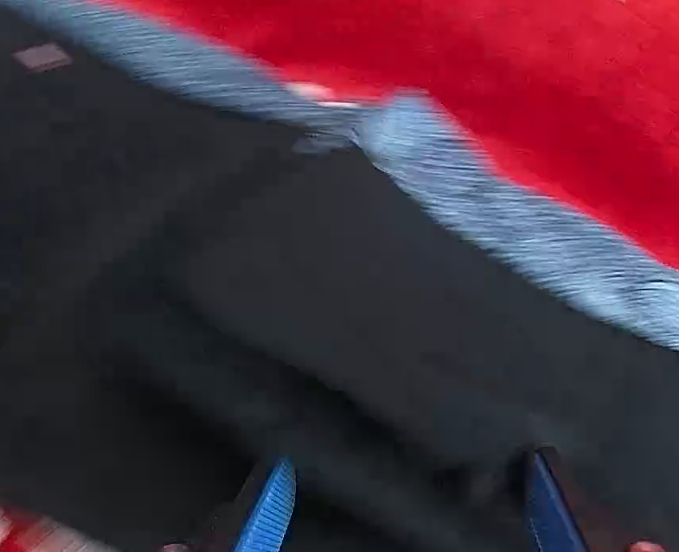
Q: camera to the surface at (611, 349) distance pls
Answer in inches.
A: 6.8 inches, roughly.
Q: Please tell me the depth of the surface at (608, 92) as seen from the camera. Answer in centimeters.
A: Depth: 23.6 centimeters.
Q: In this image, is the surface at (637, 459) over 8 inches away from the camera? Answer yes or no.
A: No.
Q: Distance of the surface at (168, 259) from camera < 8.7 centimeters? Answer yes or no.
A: No.
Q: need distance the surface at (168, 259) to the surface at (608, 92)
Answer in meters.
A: It's about 0.240 meters.
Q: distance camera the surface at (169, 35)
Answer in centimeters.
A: Estimated at 25.1 centimeters.
